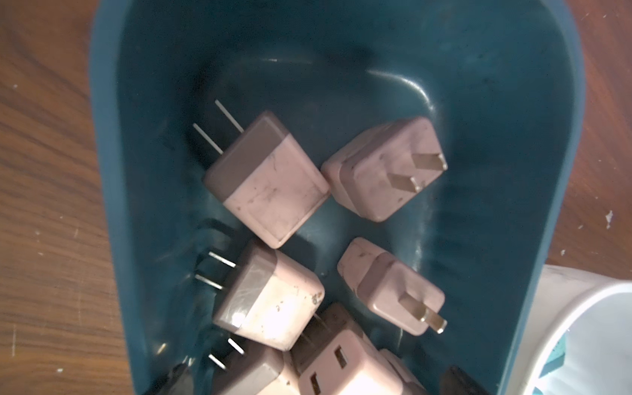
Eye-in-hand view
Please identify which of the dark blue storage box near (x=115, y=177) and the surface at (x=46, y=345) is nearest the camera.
dark blue storage box near (x=115, y=177)
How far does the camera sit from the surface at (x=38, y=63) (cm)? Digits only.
10.3
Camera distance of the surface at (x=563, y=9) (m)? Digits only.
0.089
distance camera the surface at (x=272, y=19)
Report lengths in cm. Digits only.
10.2
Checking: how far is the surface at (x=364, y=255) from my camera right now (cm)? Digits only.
13.6
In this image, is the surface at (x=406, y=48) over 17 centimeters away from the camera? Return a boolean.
False
